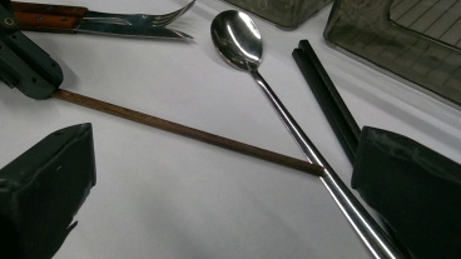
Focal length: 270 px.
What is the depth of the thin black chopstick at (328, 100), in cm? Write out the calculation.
Physical size ≈ 1.3 cm
Edge pixels: (319, 105), (339, 95)
Apparent size = √((339 − 319)² + (105 − 95)²) = 22 px
Distance from the camera = focal length × physical size / apparent size = 270 × 1.3 / 22 = 16.0 cm
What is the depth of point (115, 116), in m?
0.174
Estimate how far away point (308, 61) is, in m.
0.186
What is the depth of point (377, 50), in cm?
17.5
